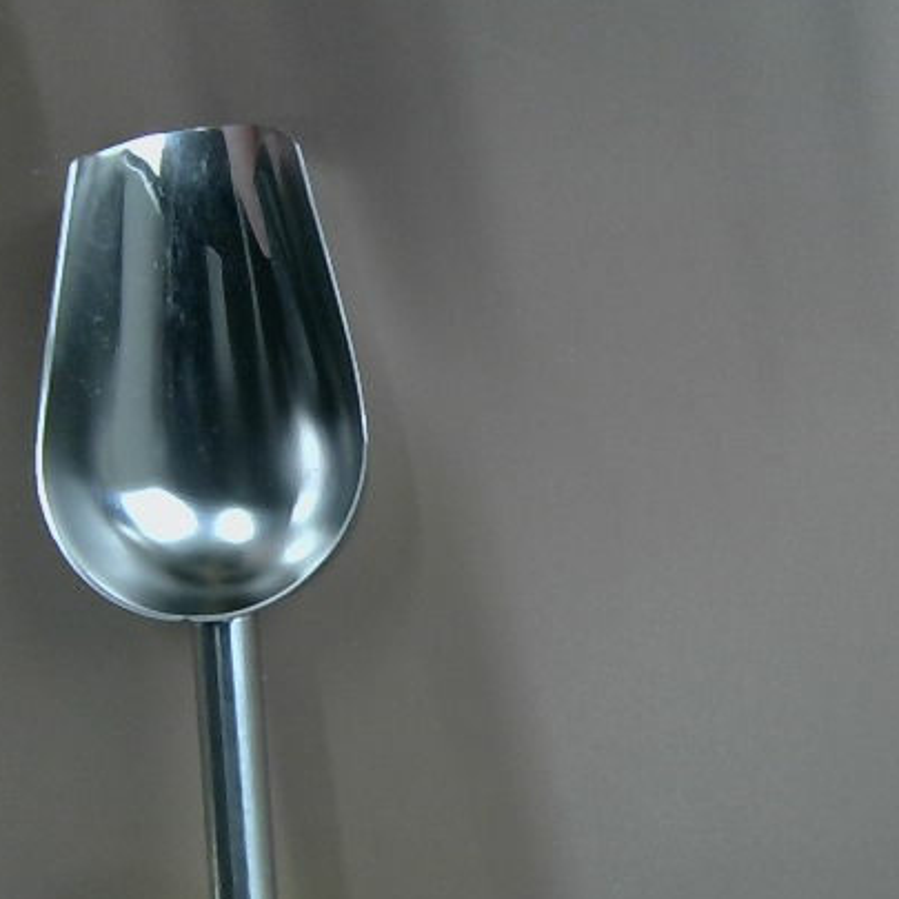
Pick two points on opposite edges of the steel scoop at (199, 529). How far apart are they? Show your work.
True span: about 8.5 cm
Edge pixels: (44, 512), (337, 545)
Span in pixels = sqrt((337 - 44)^2 + (545 - 512)^2) = 295 px
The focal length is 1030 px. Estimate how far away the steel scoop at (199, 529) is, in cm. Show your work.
Depth = focal length * true span / span in pixels = 1030 * 8.5 / 295 = 29.7 cm
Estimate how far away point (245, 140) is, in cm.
30.4
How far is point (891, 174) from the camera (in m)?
0.304
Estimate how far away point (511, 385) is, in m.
0.322
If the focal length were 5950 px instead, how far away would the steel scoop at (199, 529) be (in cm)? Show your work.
Depth = focal length * true span / span in pixels = 5950 * 8.5 / 295 = 171.4 cm
